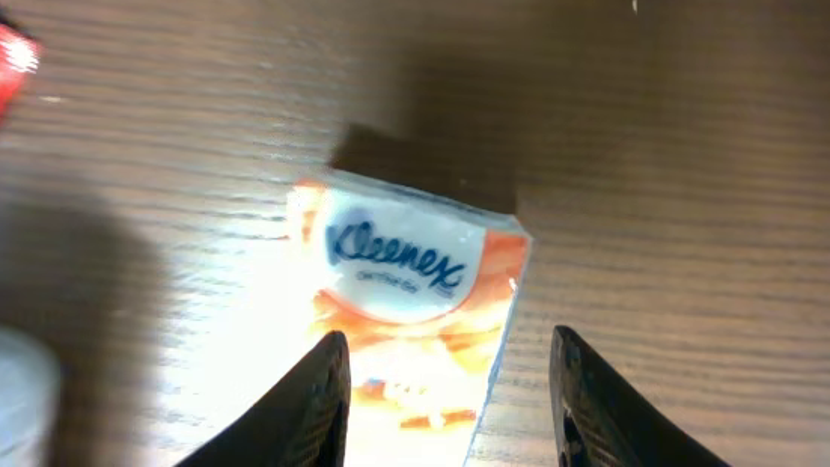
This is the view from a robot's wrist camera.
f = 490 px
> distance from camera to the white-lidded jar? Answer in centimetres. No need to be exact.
12
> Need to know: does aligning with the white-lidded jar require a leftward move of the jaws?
Yes.
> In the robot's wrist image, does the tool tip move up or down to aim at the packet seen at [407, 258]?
up
